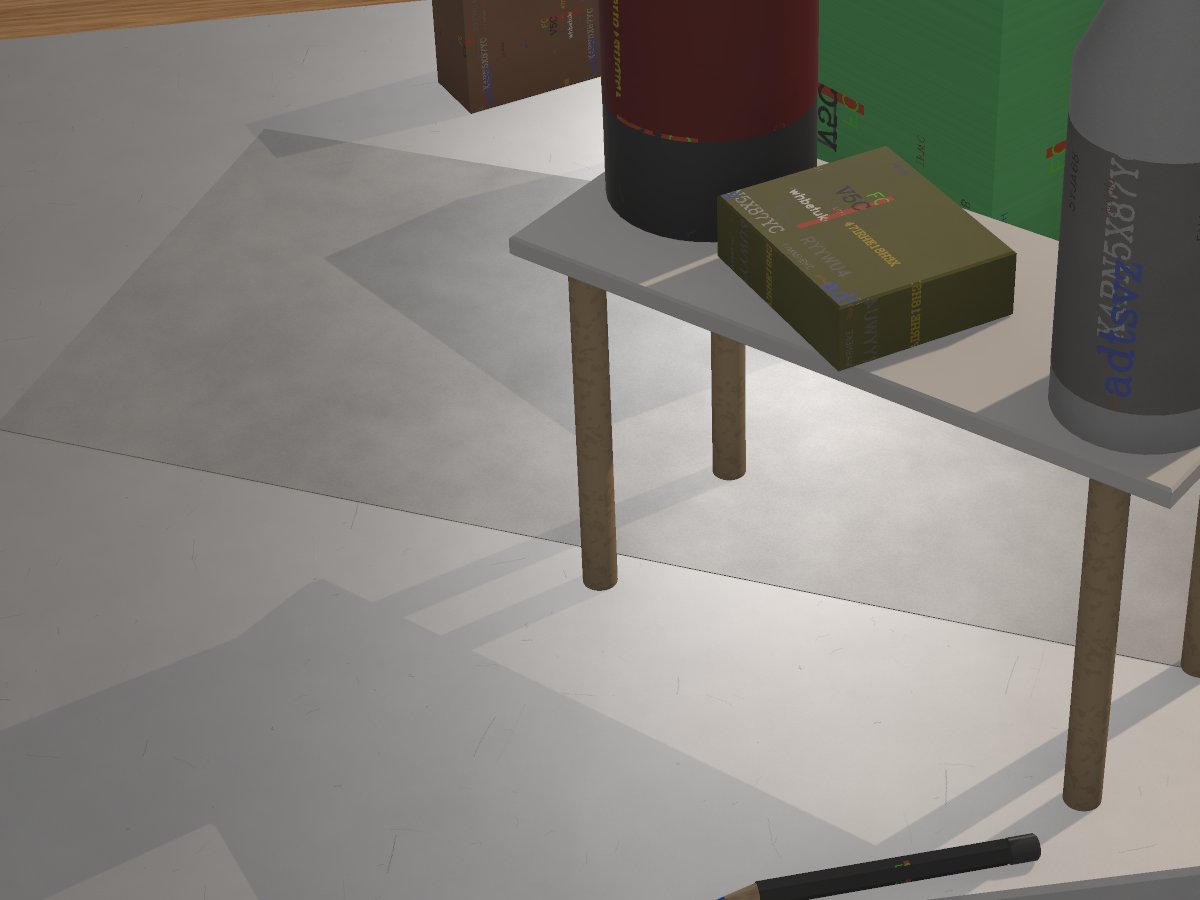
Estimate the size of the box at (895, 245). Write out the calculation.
Actual size ≈ 7.7 cm
Edge pixels: (755, 291), (975, 219)
Apparent size = sqrt((975 - 755)^2 + (291 - 219)^2) = 231 px
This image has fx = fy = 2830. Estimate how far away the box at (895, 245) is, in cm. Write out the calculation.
Distance = focal length * actual size / apparent size = 2830 * 7.7 / 231 = 94.3 cm
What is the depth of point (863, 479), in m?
1.124
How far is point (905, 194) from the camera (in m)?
0.961
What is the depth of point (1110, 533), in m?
0.897
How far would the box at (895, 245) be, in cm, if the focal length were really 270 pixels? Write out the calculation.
Distance = focal length * actual size / apparent size = 270 * 7.7 / 231 = 9.0 cm
